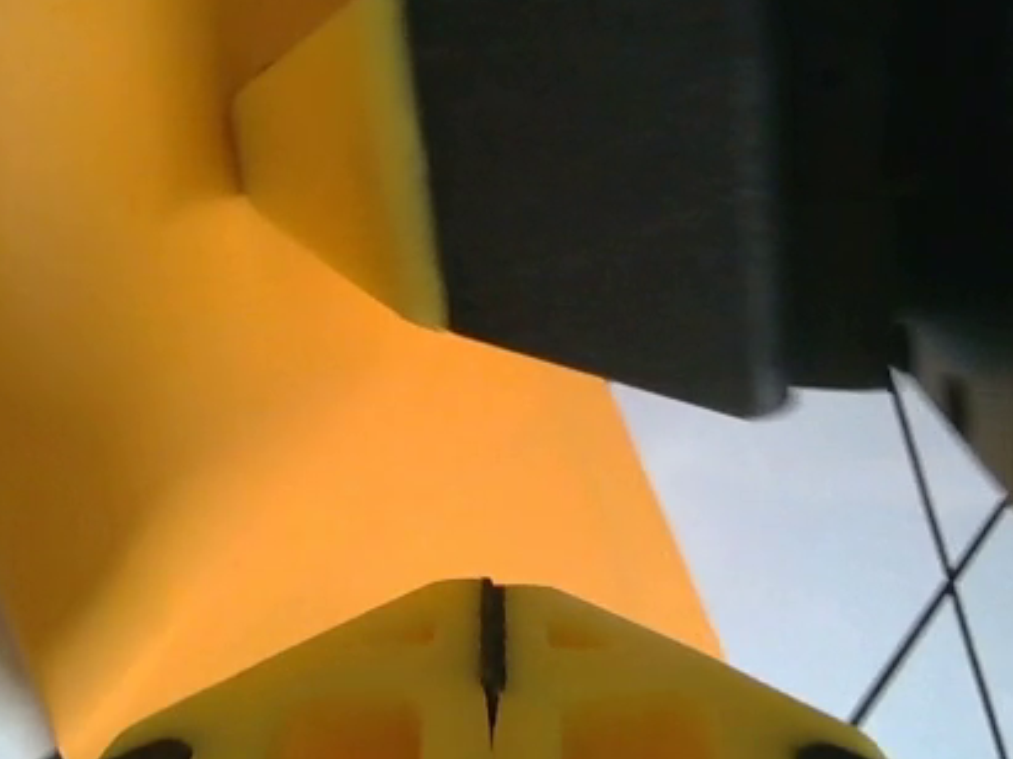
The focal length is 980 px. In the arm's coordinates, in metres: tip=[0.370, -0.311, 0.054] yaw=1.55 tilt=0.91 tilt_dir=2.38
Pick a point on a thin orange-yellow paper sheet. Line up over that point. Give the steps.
Thin orange-yellow paper sheet: pixel (213, 457)
Going straight down, the gripper lands at: (278, 583)
Error right in the image ≈ -0.009 m
Error up in the image ≈ 0.016 m
Image right, in the arm's axes = (cos(yaw), sin(yaw)) = (cos(1.55), sin(1.55)) = (0.021, 1.000)
Image up, in the arm's axes = (-sin(yaw), cos(yaw)) = (-1.000, 0.021)
Move = error right × image right + error up × image up = -0.009 × (0.021, 1.000) + 0.016 × (-1.000, 0.021) = (-0.016, -0.009) m
New position = tip + move = (0.370, -0.311) + (-0.016, -0.009) = (0.354, -0.320) m
Length of the move = √((-0.016)² + (-0.009)²) = 0.018 m
Lined up already (within 0.02 m)? 0.018 < 0.02, so yes
